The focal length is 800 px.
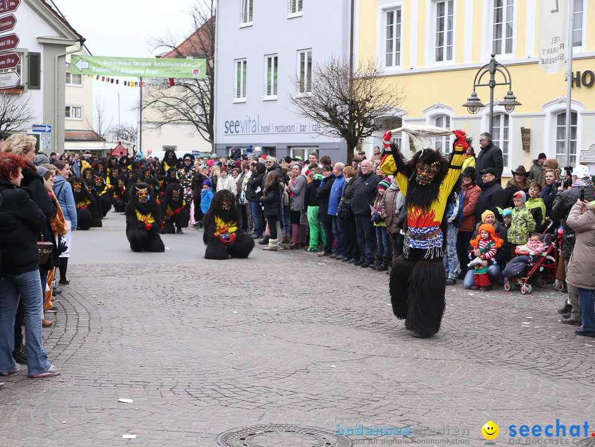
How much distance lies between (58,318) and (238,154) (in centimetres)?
1886

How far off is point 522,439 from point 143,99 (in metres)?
59.4

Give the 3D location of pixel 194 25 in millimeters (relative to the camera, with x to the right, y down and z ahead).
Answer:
(-6629, -12757, 51883)

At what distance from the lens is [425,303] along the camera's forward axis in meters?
9.04

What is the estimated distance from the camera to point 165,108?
5405 cm

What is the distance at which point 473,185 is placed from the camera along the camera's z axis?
14254 millimetres

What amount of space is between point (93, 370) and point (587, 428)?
4.27 metres

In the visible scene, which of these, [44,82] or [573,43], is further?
[44,82]

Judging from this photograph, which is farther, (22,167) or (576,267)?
(576,267)

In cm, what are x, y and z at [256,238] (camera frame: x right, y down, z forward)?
(-106, 38, 2099)

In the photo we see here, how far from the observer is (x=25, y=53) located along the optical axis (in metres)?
39.1

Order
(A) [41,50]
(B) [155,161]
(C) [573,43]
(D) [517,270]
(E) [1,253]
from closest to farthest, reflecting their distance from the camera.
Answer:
1. (E) [1,253]
2. (D) [517,270]
3. (C) [573,43]
4. (B) [155,161]
5. (A) [41,50]

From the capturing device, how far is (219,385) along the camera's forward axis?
6.95 meters

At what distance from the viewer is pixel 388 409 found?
631 cm

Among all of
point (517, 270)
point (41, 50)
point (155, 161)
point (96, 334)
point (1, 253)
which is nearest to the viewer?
point (1, 253)

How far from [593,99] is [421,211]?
13684mm

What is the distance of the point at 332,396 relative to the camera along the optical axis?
6659mm

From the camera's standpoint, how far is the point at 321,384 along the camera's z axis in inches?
276

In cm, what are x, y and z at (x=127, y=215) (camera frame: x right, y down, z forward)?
(-369, -18, 1742)

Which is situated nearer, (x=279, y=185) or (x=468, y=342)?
(x=468, y=342)

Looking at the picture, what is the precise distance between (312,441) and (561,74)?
750 inches

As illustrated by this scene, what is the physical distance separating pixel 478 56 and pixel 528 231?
1242 cm

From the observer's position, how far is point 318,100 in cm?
2376
